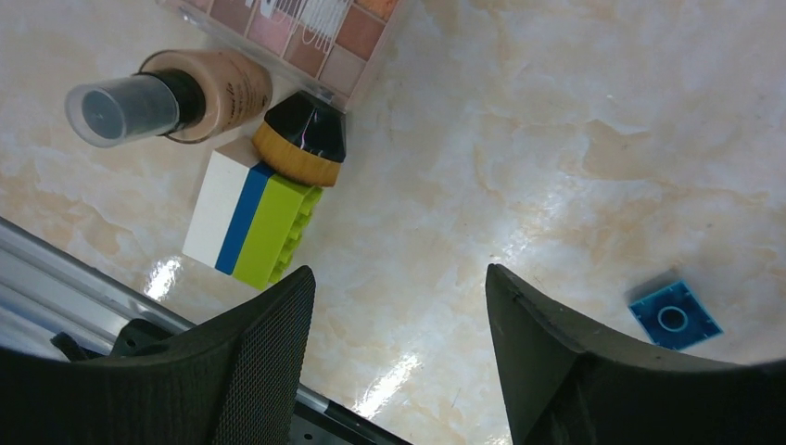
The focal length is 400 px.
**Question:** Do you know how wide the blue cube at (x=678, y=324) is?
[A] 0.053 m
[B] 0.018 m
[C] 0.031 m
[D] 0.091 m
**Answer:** C

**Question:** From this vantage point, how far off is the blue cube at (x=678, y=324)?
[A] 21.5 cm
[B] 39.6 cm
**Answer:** A

